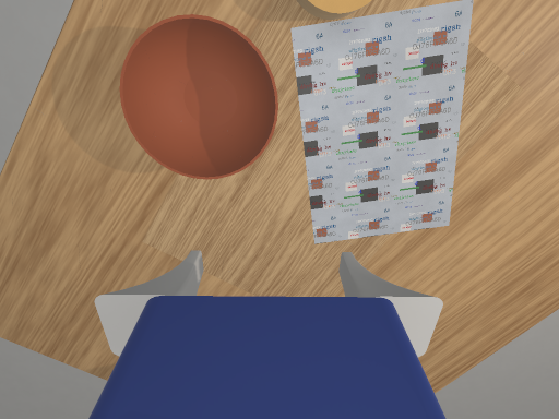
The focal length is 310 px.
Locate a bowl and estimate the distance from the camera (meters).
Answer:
(199, 96), 0.382 meters

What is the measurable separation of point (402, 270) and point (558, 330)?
1.801 meters

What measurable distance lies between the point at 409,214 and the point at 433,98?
0.166 m

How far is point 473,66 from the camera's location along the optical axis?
1.248 ft

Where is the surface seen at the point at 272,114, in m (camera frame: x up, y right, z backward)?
(0.107, -0.008, -0.346)

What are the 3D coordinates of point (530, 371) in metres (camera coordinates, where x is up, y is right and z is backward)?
(-0.941, 1.455, -1.784)

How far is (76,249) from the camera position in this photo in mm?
476

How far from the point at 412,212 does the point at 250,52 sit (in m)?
0.319

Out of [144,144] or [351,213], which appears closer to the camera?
[144,144]

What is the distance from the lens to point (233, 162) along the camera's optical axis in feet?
1.237

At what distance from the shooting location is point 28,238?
0.465m

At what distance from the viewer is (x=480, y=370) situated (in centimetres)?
176.7

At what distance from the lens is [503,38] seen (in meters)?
0.370

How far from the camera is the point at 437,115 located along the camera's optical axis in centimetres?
40.4

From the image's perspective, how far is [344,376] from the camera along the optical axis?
0.248ft

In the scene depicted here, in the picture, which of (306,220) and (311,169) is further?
(306,220)

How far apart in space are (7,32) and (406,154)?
129.0 cm
